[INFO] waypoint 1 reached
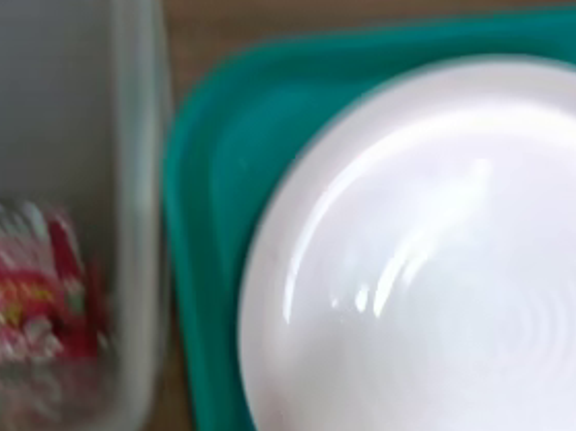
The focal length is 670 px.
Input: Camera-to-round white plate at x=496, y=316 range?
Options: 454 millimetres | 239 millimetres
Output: 239 millimetres
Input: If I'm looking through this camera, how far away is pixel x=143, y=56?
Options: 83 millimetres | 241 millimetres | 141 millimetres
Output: 241 millimetres
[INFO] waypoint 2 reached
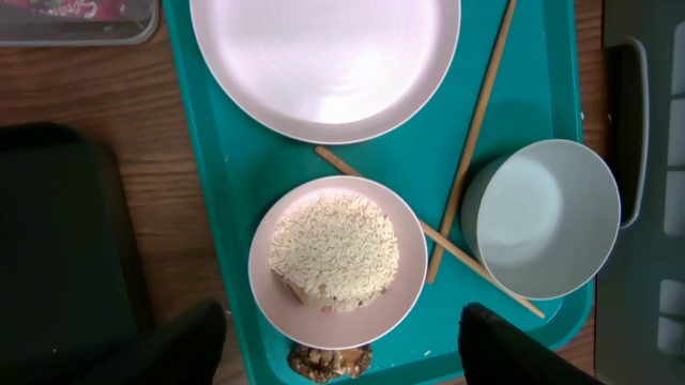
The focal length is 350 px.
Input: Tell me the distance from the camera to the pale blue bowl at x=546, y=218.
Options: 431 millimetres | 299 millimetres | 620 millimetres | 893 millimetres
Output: 299 millimetres
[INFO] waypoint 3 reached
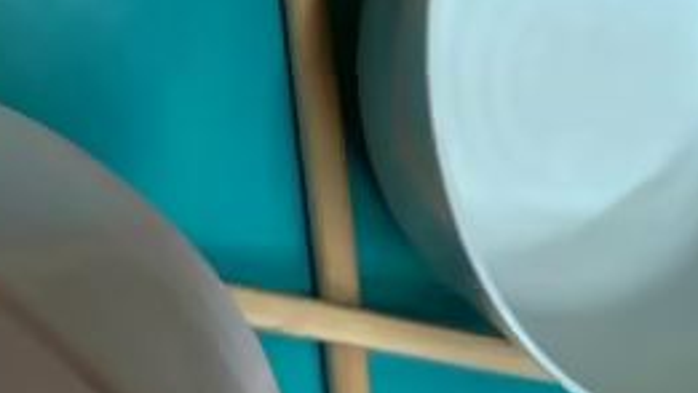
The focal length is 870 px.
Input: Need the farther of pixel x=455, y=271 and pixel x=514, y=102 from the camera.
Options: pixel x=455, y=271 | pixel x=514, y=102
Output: pixel x=514, y=102
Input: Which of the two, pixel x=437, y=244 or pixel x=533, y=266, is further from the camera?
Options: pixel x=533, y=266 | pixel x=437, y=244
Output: pixel x=533, y=266
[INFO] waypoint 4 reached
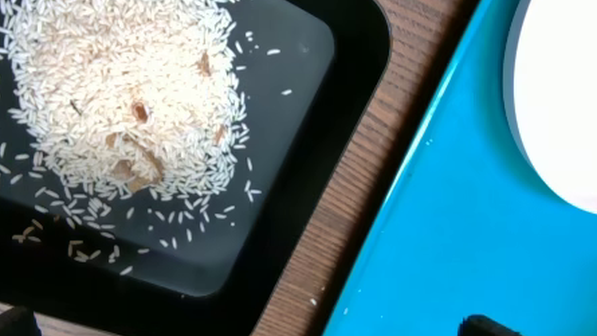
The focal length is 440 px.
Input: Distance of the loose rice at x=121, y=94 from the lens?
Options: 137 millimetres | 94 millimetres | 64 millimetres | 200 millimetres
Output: 200 millimetres
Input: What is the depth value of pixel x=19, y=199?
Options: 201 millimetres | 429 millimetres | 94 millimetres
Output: 201 millimetres
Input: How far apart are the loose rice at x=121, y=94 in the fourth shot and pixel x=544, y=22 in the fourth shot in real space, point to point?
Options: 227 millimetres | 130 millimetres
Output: 227 millimetres
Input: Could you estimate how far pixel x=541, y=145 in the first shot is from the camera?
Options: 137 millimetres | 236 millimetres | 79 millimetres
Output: 236 millimetres
